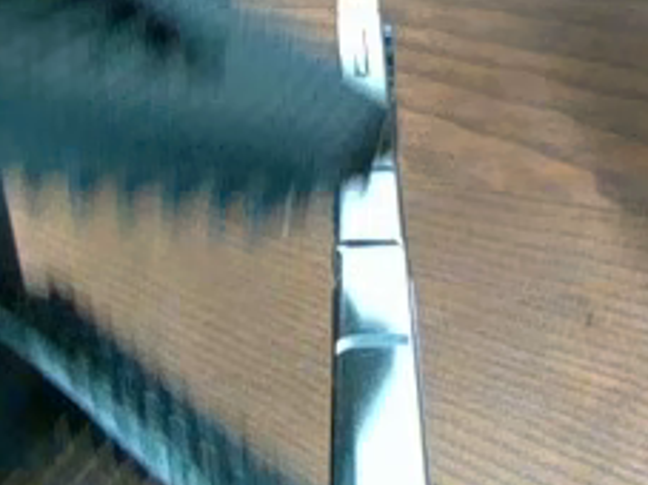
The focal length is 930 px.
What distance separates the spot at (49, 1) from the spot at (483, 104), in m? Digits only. 0.259
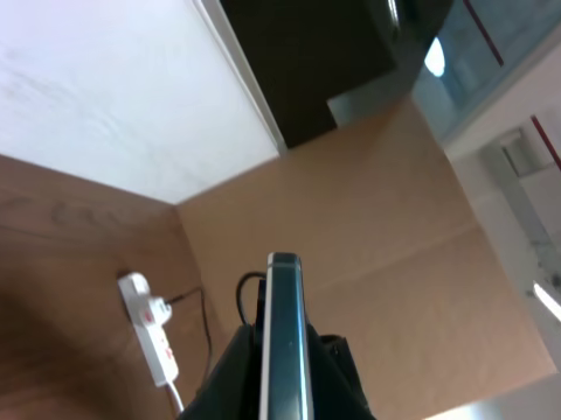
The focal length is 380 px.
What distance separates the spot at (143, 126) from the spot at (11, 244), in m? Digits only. 0.267
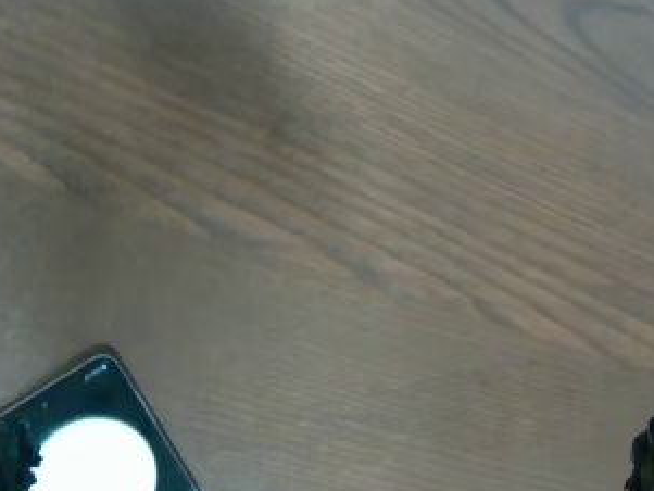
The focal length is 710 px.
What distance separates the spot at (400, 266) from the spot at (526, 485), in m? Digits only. 0.149
